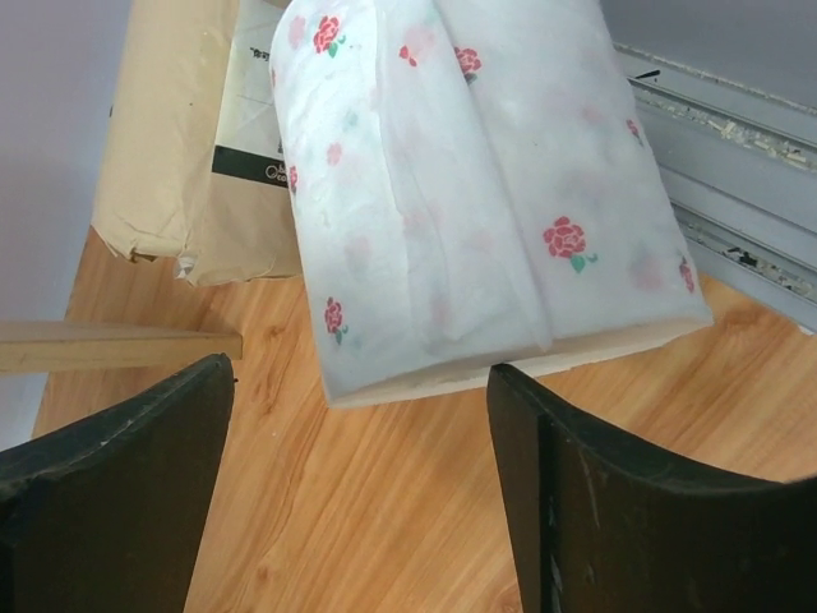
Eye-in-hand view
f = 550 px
sideways offset of the roll at <492, 245> from fingertips ... 3.4 centimetres to the right.
the roll at <492, 245> forward offset from fingertips along the approach axis ... 1.7 centimetres.
